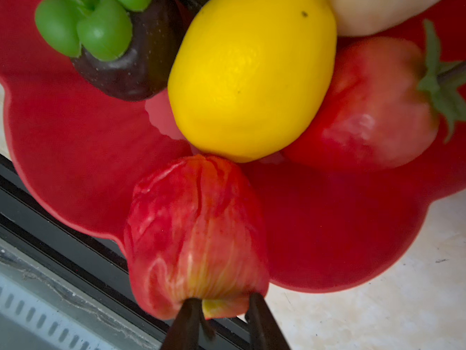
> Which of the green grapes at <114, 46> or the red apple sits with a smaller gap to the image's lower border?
the red apple
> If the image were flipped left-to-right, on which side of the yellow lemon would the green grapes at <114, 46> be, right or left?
right
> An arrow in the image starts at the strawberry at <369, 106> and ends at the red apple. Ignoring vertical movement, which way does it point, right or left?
left
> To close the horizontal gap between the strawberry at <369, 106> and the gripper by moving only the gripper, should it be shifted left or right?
right
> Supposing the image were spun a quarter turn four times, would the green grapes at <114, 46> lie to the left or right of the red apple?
left
